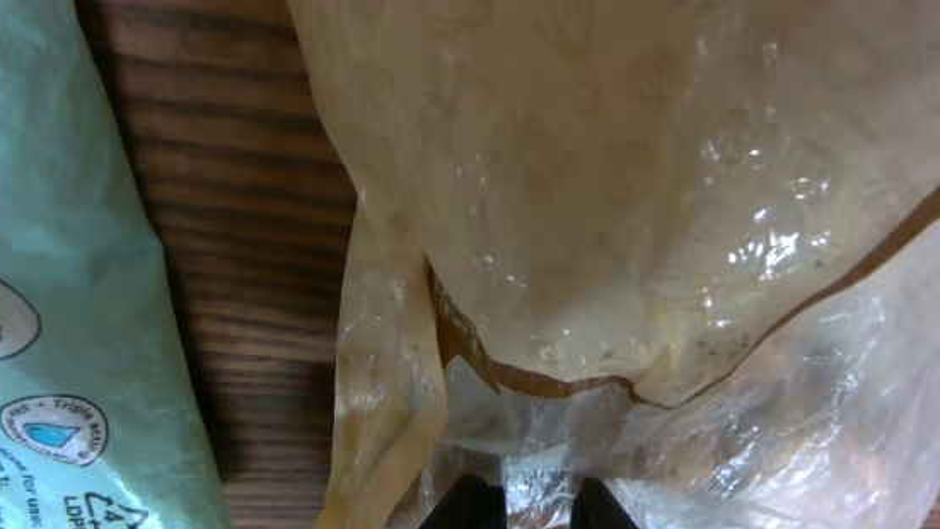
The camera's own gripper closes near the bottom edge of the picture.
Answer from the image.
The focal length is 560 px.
Along the camera's viewing axis, the tan PanTree pouch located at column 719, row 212 is 96 millimeters out.
Centering the tool tip on the tan PanTree pouch calls for a sideways translation of 33 millimeters right.
The end effector points straight at the teal packet after shifting 62 millimeters left and 16 millimeters up.
